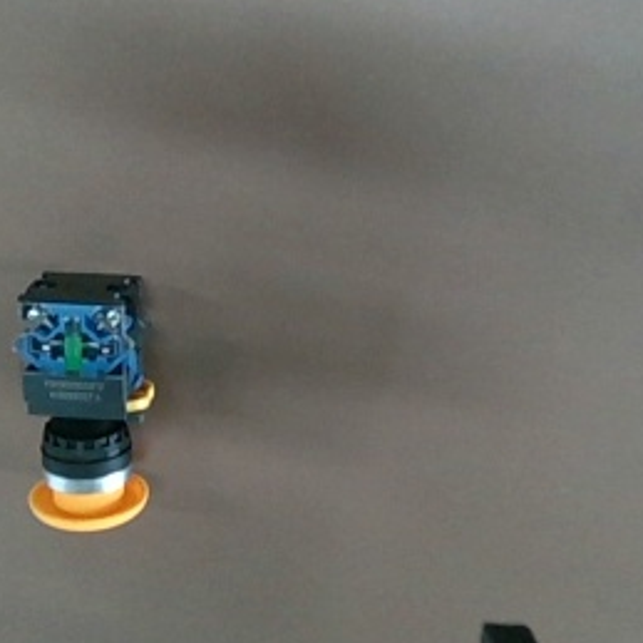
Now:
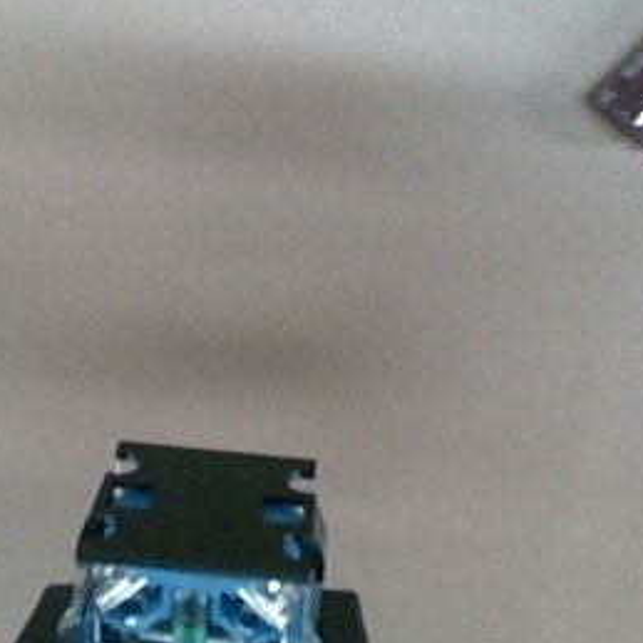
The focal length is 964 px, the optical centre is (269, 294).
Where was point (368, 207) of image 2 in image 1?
[153, 6]
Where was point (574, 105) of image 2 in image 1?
out of view
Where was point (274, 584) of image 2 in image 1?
moved
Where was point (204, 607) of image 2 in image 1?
moved
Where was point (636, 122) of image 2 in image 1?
out of view
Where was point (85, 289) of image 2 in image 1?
out of view
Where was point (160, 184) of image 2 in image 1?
out of view
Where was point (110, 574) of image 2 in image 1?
moved
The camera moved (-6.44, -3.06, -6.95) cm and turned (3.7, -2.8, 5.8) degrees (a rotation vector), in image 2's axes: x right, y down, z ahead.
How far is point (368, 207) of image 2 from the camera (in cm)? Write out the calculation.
In image 1: (153, 6)
Lens distortion: small
Corrected for the turn = (153, 6) rotated by (-3.7, 2.8, -5.8) degrees = (177, 84)
Parallax in x = 177 - 368 = -191 px
Pixels from centre = 177 - 269 = -92 px
Depth = (focal length × move right - pixels from centre × move ahead) / parallax = (964 × (-6.44) - (-92) × (-6.95)) / (-191) = (-6208.16 - 639.4) / (-191) = -6847.56 / (-191) = 35.9 cm
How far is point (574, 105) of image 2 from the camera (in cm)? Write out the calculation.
In image 1: out of view, so can't triangulate
Estimated depth ≈ 34.1 cm
